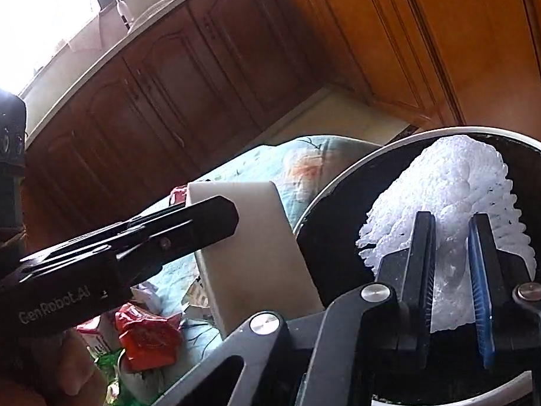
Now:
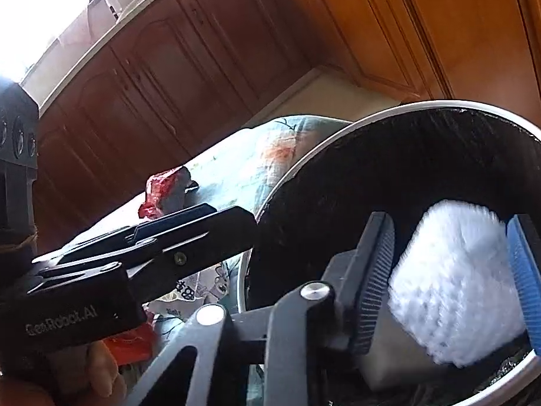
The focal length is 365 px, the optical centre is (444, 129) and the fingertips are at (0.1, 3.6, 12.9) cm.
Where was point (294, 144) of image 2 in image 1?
[320, 163]
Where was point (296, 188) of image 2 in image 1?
[331, 205]
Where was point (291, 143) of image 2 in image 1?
[318, 162]
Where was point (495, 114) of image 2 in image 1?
[518, 139]
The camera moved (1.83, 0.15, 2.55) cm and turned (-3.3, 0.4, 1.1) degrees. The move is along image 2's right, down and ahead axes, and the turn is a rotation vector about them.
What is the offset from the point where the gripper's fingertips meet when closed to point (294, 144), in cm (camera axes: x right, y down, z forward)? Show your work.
Same point in image 1: (320, 163)
Lens distortion: too large to triangulate
Depth by eye ≈ 34.5 cm
Right of the camera ≈ -15.2 cm
Down from the camera ≈ 1.5 cm
Offset = (right, down, depth) - fingertips = (-15.2, 1.5, 34.5) - (0.1, 3.6, 12.9) = (-15.3, -2.1, 21.6) cm
Would the fingertips close on that exact spot? no
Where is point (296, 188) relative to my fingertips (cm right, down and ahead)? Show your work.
Same point in image 1: (331, 205)
Lens distortion: too large to triangulate
Depth by eye ≈ 23.6 cm
Right of the camera ≈ -10.3 cm
Down from the camera ≈ 4.1 cm
Offset = (right, down, depth) - fingertips = (-10.3, 4.1, 23.6) - (0.1, 3.6, 12.9) = (-10.4, 0.5, 10.7) cm
Would the fingertips close on that exact spot? no
